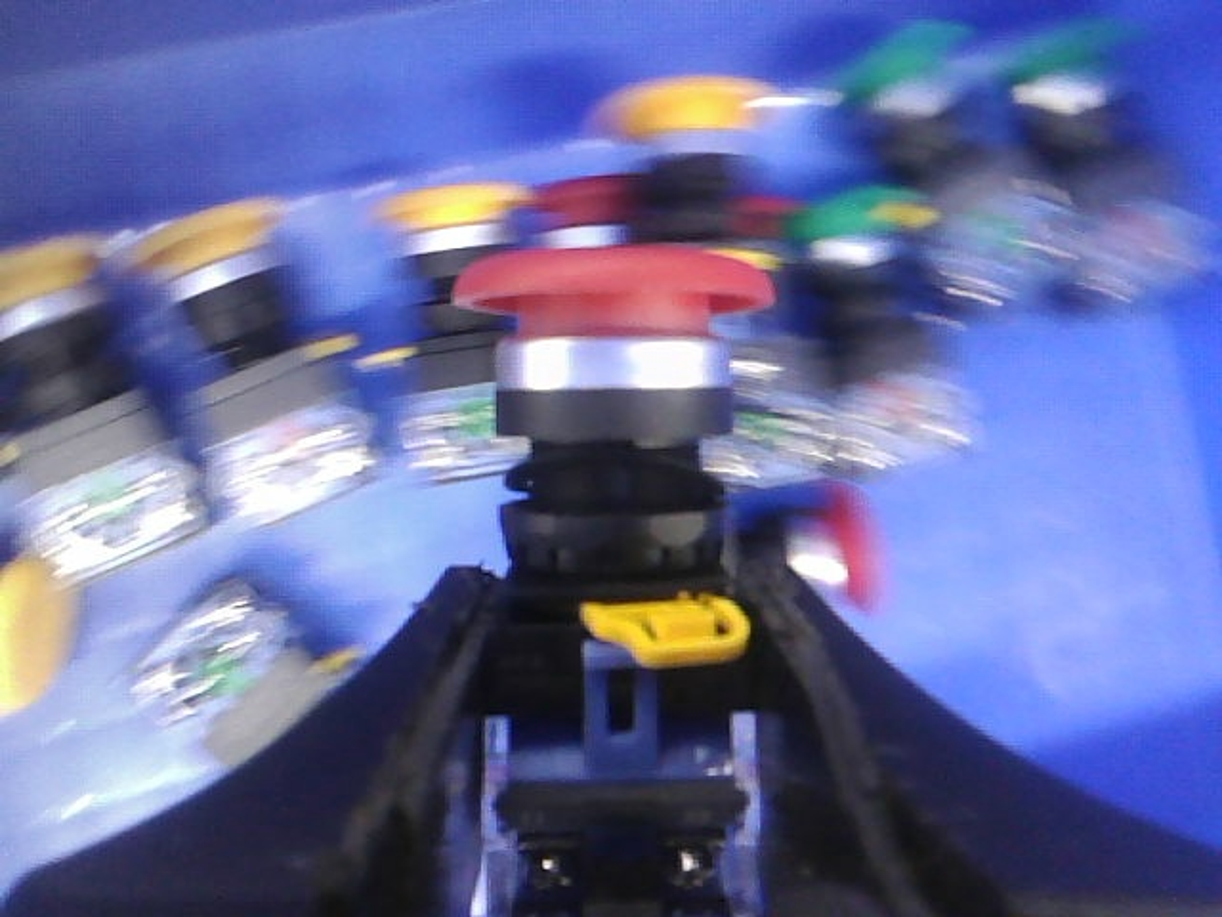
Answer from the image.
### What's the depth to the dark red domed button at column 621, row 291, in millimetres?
105 millimetres

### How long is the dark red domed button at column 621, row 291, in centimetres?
3.8 centimetres

